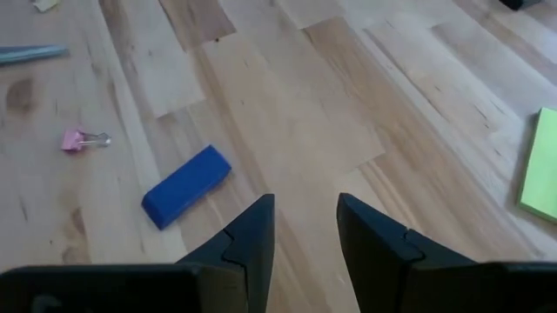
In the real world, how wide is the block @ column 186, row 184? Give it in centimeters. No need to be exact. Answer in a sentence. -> The physical width of the block @ column 186, row 184 comes out to 2 cm.
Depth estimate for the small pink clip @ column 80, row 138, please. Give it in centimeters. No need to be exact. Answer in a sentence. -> The small pink clip @ column 80, row 138 has a depth from the camera of 17 cm.
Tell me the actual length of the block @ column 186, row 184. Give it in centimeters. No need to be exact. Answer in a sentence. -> The overall length of the block @ column 186, row 184 works out to 5 cm.
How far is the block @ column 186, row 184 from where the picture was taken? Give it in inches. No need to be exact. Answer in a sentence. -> The camera sees the block @ column 186, row 184 at a depth of 6 in.
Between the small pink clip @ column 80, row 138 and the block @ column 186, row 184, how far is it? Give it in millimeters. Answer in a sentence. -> distance from the block @ column 186, row 184 to the small pink clip @ column 80, row 138 is roughly 75 mm
